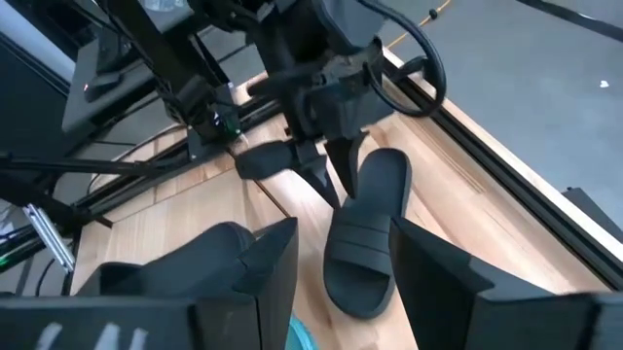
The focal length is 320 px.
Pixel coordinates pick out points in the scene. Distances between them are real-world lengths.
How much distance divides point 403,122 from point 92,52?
52.45 inches

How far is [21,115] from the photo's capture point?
232.0 cm

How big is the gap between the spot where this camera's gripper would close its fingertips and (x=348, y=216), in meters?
0.30

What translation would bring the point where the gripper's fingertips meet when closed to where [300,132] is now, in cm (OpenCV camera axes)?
(-2.8, -6.2, 20.4)

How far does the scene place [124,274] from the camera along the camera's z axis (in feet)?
1.02

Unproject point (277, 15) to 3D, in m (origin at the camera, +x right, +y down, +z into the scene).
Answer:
(-0.036, -0.148, 0.288)

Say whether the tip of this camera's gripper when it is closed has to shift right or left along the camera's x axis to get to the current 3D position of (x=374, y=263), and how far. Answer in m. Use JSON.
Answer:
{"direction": "right", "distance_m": 0.055}

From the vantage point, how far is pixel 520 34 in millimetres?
1811

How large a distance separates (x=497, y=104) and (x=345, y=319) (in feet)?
5.23

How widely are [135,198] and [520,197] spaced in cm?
70.0

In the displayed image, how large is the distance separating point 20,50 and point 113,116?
258.0 centimetres

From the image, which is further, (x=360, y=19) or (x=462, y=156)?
(x=462, y=156)

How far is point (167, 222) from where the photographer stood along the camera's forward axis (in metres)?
0.38

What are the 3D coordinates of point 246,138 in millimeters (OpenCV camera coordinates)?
(-150, -80, 672)

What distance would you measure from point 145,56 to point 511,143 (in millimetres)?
1508

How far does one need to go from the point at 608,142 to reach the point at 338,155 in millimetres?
1534

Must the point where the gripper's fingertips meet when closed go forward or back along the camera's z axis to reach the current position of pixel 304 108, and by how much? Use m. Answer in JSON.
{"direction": "forward", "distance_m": 0.190}

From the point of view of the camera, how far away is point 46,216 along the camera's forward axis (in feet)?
2.05

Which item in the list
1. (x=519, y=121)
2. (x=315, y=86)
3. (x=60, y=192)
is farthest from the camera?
(x=519, y=121)

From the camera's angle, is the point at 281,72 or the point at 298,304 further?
the point at 298,304

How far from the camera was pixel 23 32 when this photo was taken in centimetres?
257.8

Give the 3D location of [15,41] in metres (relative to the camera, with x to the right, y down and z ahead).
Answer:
(-2.418, -1.079, 2.501)

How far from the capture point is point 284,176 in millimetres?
564

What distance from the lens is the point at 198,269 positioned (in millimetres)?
292

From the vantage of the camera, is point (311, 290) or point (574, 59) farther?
point (574, 59)

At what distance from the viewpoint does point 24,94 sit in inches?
93.62

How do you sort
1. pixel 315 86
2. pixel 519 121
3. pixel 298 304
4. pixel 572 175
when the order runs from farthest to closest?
pixel 519 121 → pixel 572 175 → pixel 298 304 → pixel 315 86
